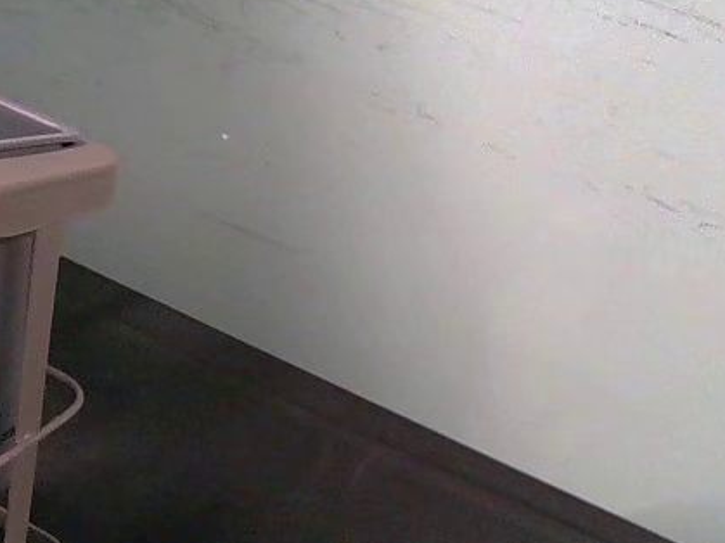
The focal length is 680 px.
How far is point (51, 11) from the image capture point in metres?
0.741

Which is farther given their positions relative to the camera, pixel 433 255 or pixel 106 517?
pixel 433 255

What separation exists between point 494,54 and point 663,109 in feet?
0.501

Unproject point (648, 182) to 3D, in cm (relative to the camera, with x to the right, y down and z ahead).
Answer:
(25.4, -7.9, 62.8)

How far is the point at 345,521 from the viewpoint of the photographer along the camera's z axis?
322 millimetres

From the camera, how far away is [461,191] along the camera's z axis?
0.679 metres

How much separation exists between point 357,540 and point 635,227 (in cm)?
44.7

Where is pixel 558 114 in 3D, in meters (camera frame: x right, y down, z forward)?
(0.174, -0.139, 0.631)

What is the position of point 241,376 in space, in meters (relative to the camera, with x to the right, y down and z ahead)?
(-0.072, 0.062, 0.398)

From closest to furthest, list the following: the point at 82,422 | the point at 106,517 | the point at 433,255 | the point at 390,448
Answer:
1. the point at 106,517
2. the point at 82,422
3. the point at 390,448
4. the point at 433,255

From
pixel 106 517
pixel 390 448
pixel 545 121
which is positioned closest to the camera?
pixel 106 517

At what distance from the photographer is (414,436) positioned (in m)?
0.400

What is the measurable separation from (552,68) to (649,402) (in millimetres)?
343

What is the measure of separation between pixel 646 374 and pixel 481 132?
0.954 feet

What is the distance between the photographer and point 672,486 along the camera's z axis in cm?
72.2

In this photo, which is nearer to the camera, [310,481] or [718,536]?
[310,481]

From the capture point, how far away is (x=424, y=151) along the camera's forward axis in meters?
0.677

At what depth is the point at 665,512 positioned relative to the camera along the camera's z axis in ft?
2.410

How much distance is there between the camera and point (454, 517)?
1.141 ft

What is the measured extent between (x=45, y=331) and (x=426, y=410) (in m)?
0.634

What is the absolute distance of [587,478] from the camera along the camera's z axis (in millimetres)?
746

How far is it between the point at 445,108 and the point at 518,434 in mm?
359

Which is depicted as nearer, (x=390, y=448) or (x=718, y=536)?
(x=390, y=448)
